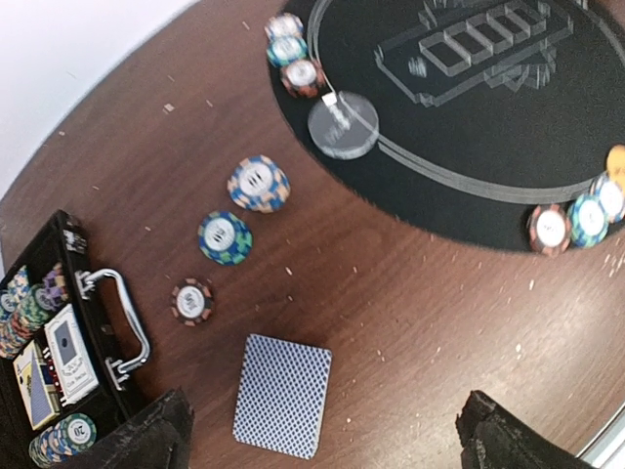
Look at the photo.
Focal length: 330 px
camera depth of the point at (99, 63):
35.8 cm
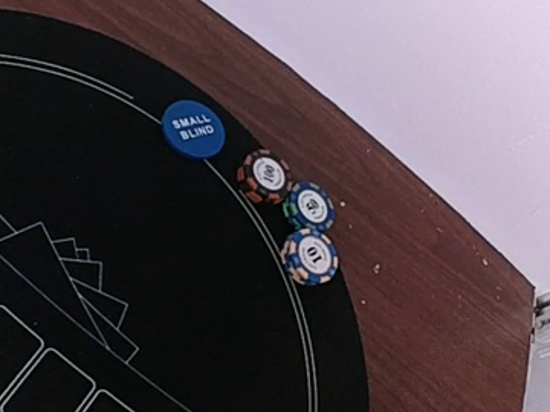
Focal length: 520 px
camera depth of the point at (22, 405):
22.8 cm
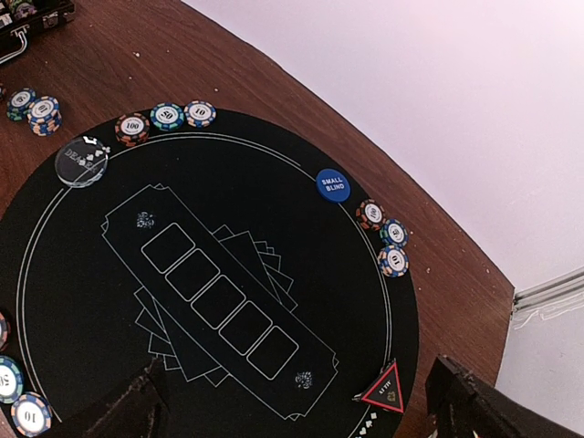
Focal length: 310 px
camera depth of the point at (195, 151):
33.8 cm
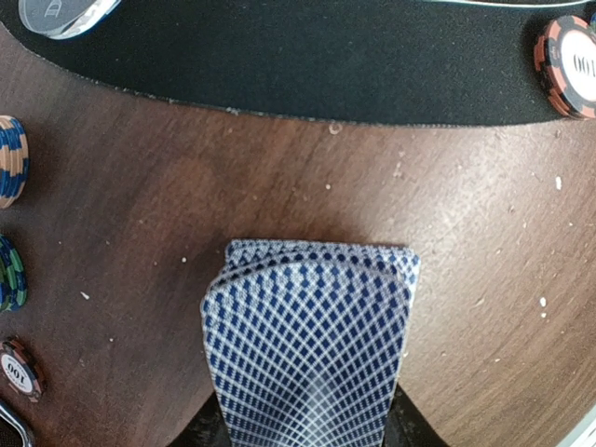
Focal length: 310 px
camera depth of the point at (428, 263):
10.2 cm
